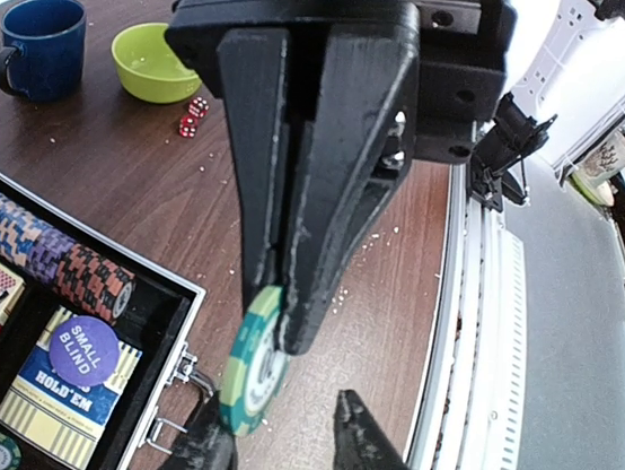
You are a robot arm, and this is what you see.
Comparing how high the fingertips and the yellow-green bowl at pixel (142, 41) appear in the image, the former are lower.
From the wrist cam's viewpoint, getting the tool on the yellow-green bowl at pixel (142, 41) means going up.
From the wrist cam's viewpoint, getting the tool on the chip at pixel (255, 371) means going up.
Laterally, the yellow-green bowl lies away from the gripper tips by 16cm left.
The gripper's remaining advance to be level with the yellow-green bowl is 37cm.
